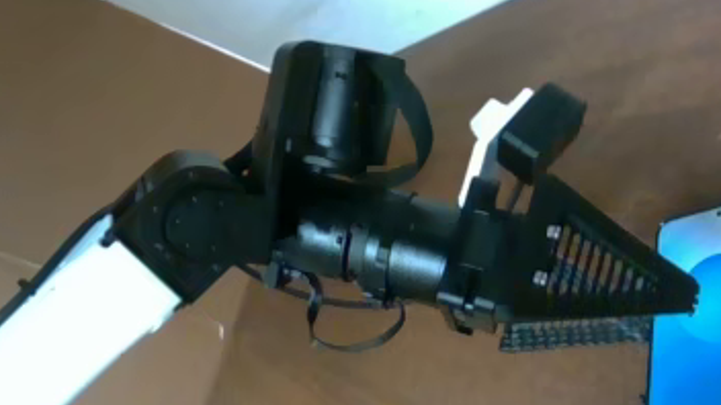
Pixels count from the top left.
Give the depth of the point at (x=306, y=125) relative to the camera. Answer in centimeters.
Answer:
The camera is 35.2 centimeters from the point at (x=306, y=125).
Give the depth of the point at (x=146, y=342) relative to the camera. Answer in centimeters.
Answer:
The camera is 98.1 centimeters from the point at (x=146, y=342).
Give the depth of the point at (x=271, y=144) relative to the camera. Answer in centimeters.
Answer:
The camera is 35.3 centimeters from the point at (x=271, y=144).
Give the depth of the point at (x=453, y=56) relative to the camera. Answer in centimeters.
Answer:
The camera is 71.4 centimeters from the point at (x=453, y=56).
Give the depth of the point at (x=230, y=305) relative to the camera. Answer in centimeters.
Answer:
The camera is 103.8 centimeters from the point at (x=230, y=305).
